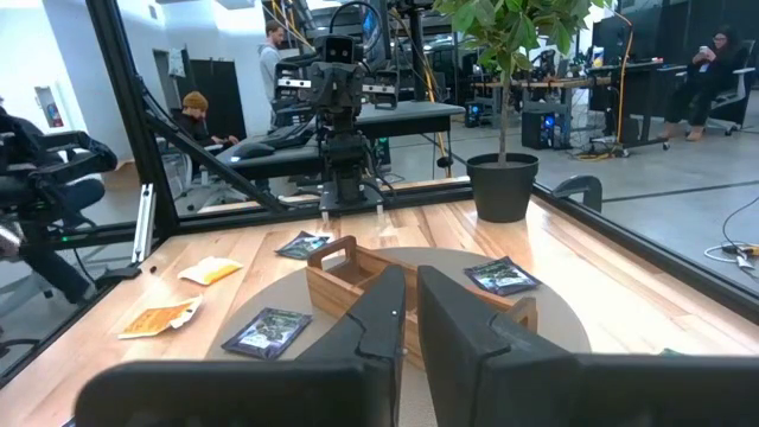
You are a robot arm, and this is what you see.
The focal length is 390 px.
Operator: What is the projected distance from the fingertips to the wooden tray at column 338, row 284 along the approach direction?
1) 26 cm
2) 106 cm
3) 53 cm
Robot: 1
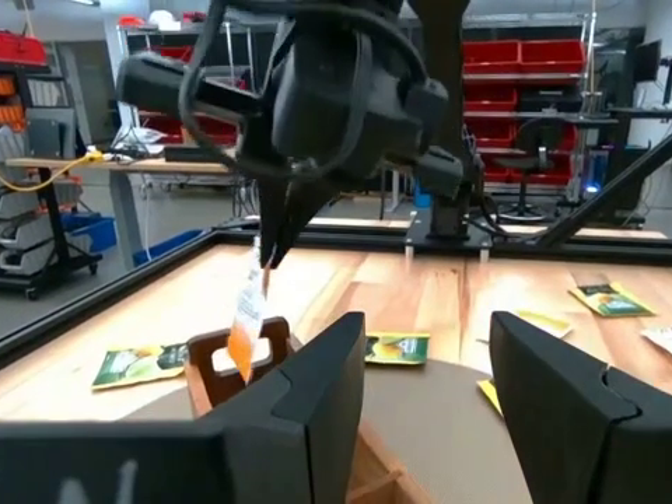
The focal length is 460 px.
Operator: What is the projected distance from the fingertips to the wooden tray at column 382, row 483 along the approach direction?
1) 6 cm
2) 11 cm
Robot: 1
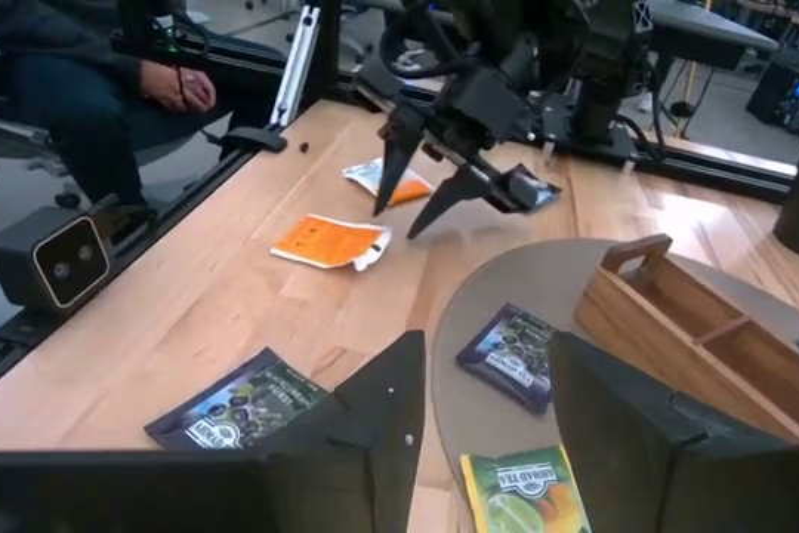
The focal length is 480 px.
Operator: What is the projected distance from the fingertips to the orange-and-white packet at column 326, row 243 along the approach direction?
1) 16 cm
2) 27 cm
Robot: 2
